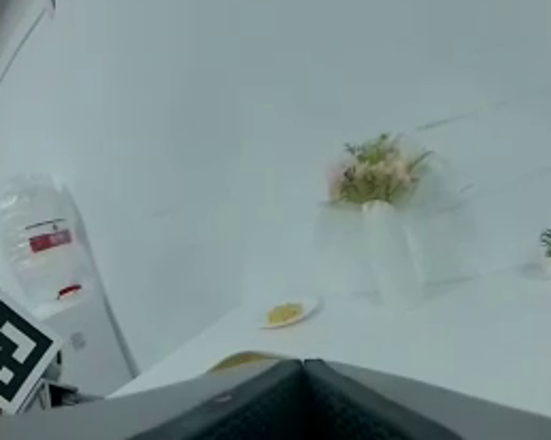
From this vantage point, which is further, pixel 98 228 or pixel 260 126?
pixel 98 228

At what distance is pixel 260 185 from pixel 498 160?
0.522 meters

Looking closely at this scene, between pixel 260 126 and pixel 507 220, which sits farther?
pixel 260 126

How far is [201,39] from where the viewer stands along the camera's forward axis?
0.781 metres

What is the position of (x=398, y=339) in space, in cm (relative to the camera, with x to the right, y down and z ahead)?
(18.9, 18.8, 46.6)

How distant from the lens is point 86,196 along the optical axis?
3.891 ft

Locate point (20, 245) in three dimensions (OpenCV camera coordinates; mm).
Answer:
(-993, 111, 1088)

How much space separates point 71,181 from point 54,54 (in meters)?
0.589

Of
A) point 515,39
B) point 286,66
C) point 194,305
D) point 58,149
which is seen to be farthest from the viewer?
point 58,149

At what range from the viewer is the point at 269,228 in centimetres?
78.5

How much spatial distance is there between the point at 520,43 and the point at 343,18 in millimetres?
357

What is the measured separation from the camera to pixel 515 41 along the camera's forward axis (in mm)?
447

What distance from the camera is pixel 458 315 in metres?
0.465

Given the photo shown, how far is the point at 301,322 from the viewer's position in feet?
2.140

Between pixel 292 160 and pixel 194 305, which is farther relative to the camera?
pixel 194 305

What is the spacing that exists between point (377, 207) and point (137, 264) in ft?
2.871

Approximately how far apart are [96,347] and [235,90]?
1.115 meters

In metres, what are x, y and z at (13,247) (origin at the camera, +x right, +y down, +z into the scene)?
(-1.029, 0.122, 1.090)

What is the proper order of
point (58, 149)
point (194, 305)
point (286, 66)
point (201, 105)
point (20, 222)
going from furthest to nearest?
point (58, 149), point (20, 222), point (194, 305), point (201, 105), point (286, 66)

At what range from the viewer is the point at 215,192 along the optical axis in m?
0.847

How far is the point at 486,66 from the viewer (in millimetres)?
486

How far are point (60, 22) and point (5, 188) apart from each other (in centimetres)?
74.8

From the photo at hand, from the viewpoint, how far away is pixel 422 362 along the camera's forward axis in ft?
1.274
